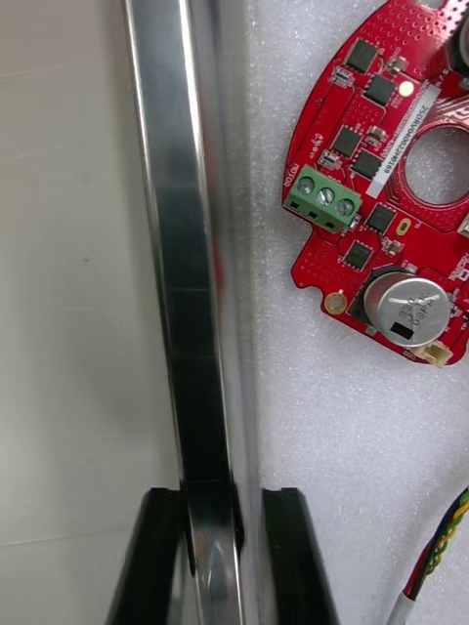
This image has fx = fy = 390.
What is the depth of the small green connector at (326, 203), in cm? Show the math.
Real size ≈ 1.5 cm
Endpoints: (294, 185), (353, 218)
Apparent size = sqrt((353 - 294)^2 + (218 - 185)^2) = 68 px
Depth = focal length * real size / apparent size = 390 * 1.5 / 68 = 8.6 cm
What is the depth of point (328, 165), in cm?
9.5
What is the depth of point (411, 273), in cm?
9.7
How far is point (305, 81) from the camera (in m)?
0.092
